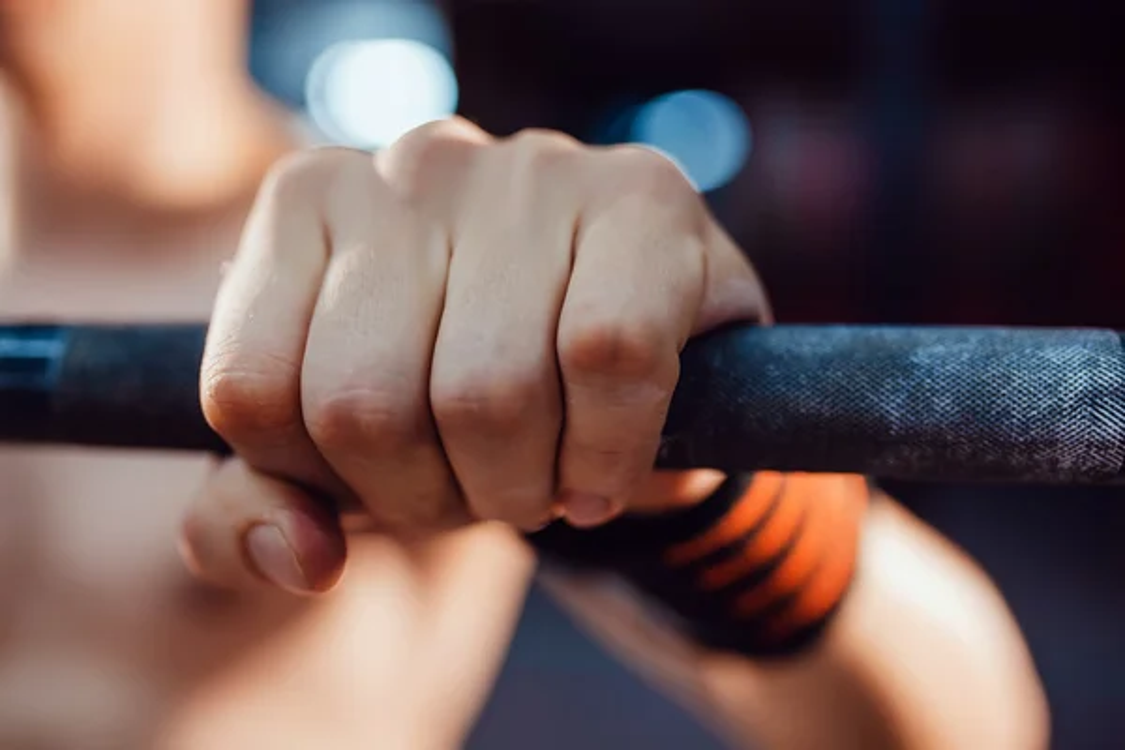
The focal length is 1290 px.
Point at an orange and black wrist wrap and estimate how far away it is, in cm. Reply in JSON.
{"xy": [737, 559], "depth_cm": 28.5}
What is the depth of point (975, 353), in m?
0.20
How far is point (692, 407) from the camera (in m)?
0.21
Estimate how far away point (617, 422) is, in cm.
20.1
